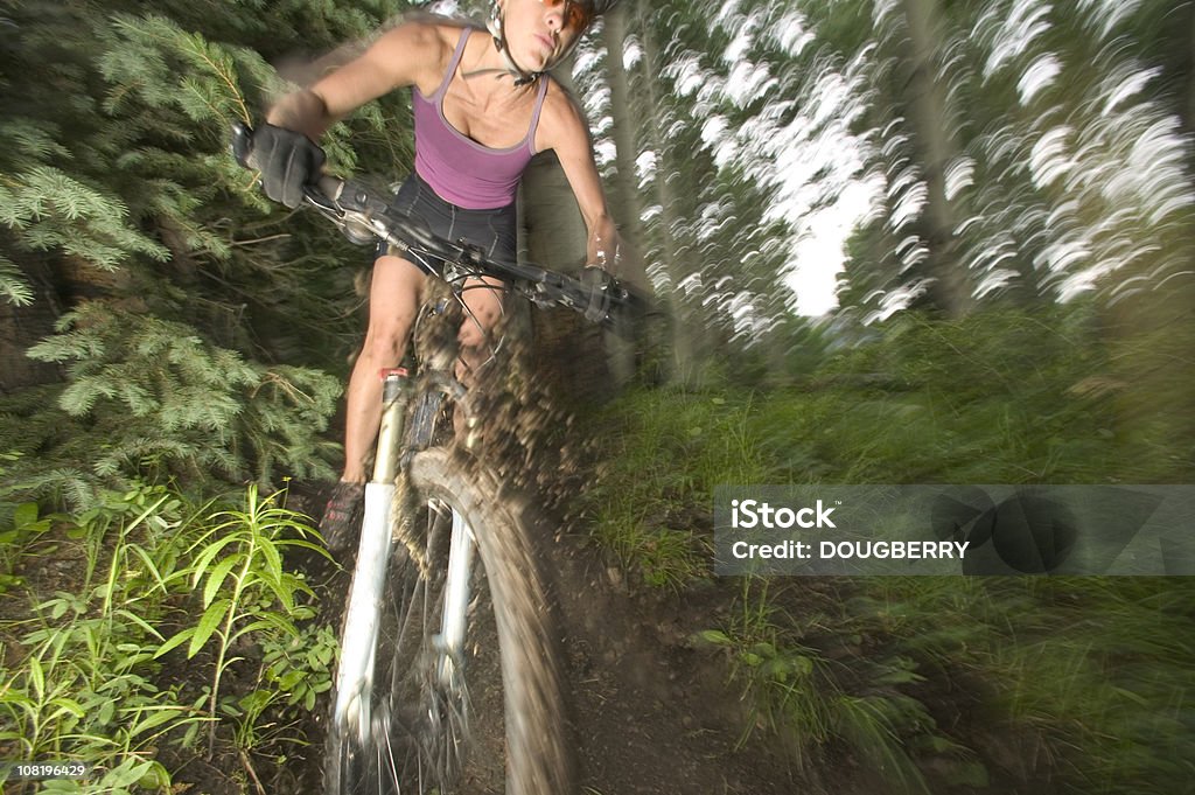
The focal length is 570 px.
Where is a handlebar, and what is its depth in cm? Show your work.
Pixel: (458, 255)
Edge pixels: (232, 151), (641, 315)
Span in pixels = sqrt((641 - 232)^2 + (315 - 151)^2) = 441 px
Physical span ≈ 54.8 cm
Distance from the camera = focal length * physical span / span in pixels = 570 * 54.8 / 441 = 70.8 cm
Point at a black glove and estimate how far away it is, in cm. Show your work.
Pixel: (285, 162)
Edge pixels: (266, 125), (301, 201)
Span in pixels = sqrt((301 - 266)^2 + (201 - 125)^2) = 84 px
Physical span ≈ 9.8 cm
Distance from the camera = focal length * physical span / span in pixels = 570 * 9.8 / 84 = 66.5 cm
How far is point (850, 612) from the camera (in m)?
0.88
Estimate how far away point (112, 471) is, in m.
0.95
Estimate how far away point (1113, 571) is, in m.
0.74
